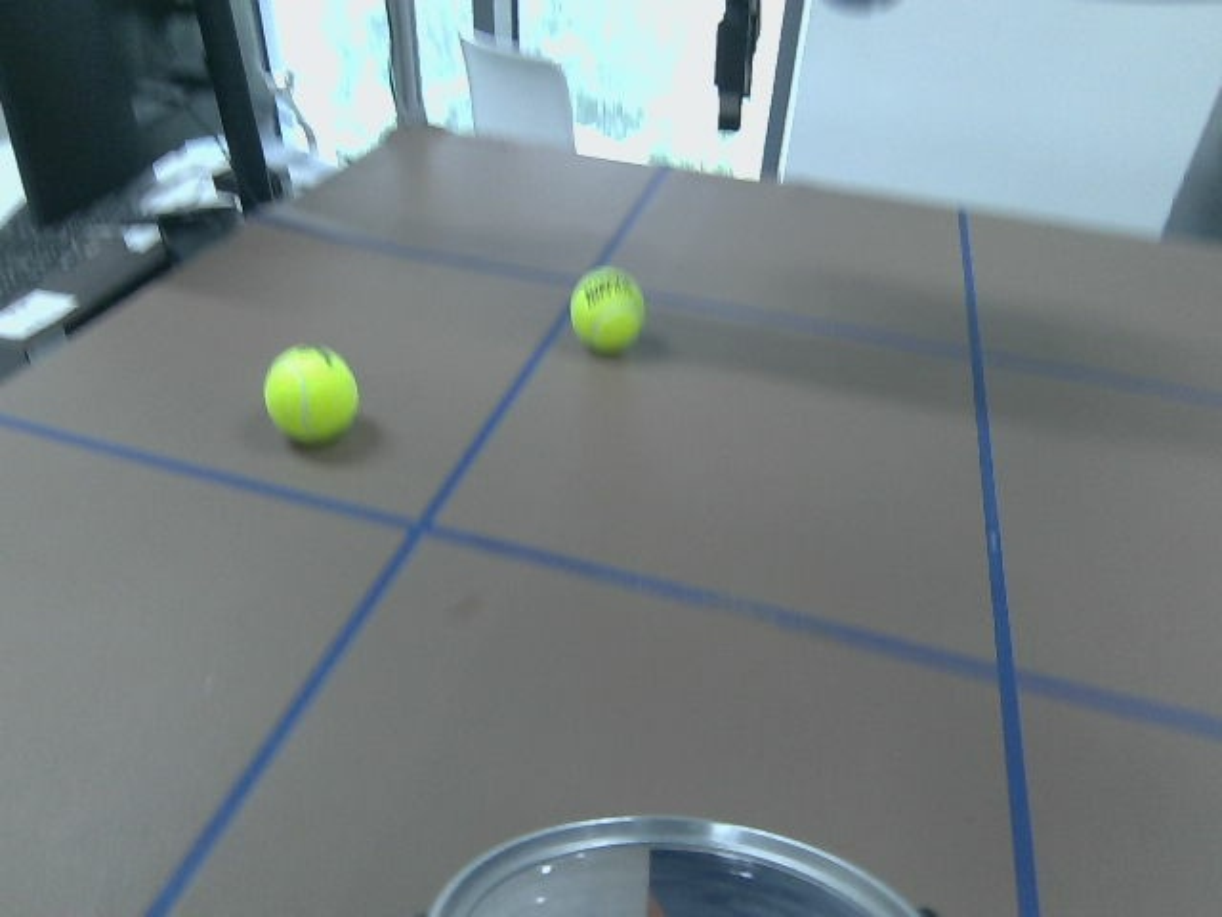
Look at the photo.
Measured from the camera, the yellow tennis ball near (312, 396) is 62.4 cm away.
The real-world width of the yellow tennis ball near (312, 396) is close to 6.4 cm.
